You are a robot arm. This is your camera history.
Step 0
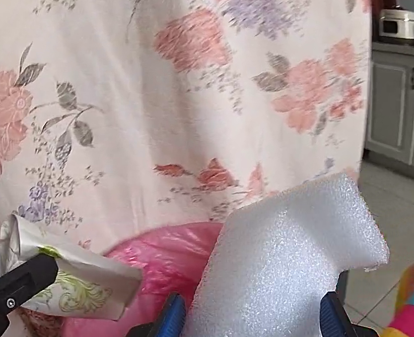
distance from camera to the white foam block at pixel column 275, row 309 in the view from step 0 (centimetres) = 10.6
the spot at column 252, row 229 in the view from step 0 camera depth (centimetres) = 12.6
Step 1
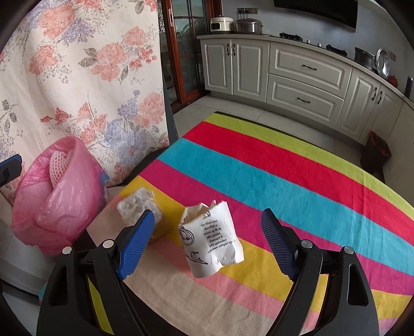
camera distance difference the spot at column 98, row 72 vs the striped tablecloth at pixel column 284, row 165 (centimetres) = 4.5
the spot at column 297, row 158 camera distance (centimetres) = 24.0
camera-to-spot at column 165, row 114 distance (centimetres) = 54.6
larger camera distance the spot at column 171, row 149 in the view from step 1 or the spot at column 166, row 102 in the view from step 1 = spot at column 166, row 102 in the view from step 1
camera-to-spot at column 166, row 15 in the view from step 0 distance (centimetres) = 28.6
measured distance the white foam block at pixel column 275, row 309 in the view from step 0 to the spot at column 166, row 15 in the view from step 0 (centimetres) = 28.4
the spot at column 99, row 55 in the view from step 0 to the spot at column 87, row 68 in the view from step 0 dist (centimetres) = 1.7
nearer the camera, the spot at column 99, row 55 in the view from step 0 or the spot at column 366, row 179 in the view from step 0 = spot at column 99, row 55 in the view from step 0
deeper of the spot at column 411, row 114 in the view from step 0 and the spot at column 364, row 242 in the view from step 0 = spot at column 411, row 114 in the view from step 0
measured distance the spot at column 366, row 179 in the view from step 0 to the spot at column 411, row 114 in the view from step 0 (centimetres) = 48.7
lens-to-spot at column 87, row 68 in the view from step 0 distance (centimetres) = 29.2
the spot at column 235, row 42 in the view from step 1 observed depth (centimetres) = 113.1
